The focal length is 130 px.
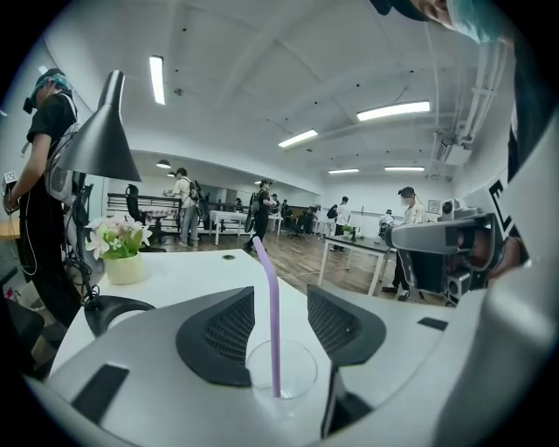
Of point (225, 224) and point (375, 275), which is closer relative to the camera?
point (375, 275)

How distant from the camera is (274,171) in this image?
4.729 meters

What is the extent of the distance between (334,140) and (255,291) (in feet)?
15.483

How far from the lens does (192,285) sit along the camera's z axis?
0.340 metres

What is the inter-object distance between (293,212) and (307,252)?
2.443m

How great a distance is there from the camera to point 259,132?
3.883m

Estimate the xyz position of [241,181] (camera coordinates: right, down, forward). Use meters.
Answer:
(-1.569, -1.692, 5.077)

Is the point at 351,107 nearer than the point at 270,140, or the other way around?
the point at 351,107

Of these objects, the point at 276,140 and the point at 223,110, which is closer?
the point at 223,110

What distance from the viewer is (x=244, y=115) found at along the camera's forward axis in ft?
10.255

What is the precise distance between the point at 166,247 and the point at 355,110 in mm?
5010

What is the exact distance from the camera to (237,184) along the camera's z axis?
5026 millimetres

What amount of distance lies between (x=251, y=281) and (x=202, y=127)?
456.4 centimetres

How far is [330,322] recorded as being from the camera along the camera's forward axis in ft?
0.218

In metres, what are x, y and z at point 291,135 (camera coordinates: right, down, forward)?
(0.357, -2.869, 3.862)

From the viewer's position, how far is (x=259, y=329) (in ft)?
0.780

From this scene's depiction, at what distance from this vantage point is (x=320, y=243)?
4.597m

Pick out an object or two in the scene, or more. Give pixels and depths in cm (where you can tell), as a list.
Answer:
- clear cup (285, 371)
- straw (273, 322)
- white worktop (183, 271): 40.2 cm
